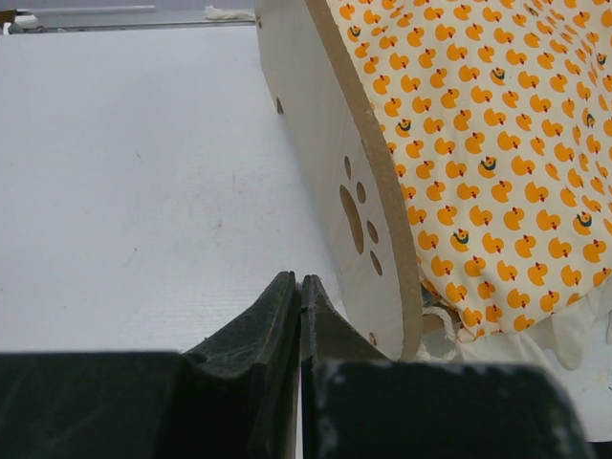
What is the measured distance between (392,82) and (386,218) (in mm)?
189

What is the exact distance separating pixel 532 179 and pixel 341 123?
15.8cm

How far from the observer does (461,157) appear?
0.32 m

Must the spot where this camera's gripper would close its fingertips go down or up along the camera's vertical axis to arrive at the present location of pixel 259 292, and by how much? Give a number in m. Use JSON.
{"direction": "down", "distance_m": 0.049}

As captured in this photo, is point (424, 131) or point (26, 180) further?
point (26, 180)

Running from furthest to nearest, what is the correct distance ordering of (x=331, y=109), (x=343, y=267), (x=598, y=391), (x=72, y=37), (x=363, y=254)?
1. (x=72, y=37)
2. (x=598, y=391)
3. (x=343, y=267)
4. (x=363, y=254)
5. (x=331, y=109)

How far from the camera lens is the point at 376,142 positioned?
8.60 inches

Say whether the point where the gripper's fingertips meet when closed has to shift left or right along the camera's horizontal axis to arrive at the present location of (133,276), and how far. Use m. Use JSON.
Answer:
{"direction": "left", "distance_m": 0.186}

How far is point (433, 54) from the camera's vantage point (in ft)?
1.14

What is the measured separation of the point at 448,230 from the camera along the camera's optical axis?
12.00 inches

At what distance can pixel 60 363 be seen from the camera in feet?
0.11

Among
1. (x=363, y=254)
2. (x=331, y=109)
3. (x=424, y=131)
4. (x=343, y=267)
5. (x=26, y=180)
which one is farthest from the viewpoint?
(x=26, y=180)

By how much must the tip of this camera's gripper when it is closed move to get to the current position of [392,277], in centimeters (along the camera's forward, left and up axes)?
(8.6, -5.2, -0.9)

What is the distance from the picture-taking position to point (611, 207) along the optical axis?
0.32m

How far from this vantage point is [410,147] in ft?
1.14

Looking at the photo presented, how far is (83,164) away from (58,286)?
0.477 ft

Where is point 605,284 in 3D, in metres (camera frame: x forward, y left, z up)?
(0.316, -0.235, -0.043)

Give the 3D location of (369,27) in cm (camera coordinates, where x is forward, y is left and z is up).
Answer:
(38.4, -5.9, 18.8)

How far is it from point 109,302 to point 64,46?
0.35m

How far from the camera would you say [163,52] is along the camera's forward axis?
0.55 m

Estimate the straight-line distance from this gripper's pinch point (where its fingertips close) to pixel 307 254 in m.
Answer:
0.31

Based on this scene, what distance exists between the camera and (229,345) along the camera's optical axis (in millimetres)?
81

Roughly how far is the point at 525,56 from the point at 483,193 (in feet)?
0.42

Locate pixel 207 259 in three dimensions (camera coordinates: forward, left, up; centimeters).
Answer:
(46.0, 10.8, -3.3)

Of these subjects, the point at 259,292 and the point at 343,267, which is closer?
the point at 343,267

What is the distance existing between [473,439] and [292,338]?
0.206ft
